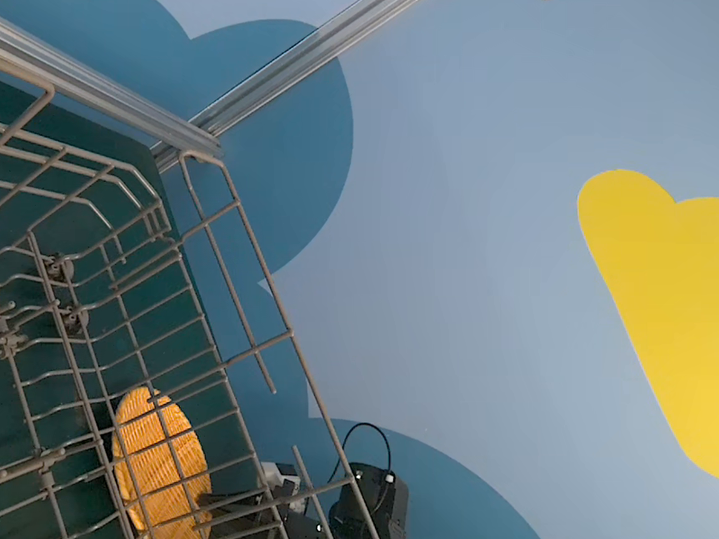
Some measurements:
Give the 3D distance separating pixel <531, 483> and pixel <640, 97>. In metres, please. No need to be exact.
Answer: About 0.46m.
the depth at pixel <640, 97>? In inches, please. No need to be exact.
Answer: About 31in.
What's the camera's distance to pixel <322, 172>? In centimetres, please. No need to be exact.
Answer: About 88cm.
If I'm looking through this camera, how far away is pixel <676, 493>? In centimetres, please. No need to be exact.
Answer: About 77cm.
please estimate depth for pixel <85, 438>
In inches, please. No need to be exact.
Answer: About 19in.
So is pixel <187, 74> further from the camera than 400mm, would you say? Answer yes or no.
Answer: Yes.
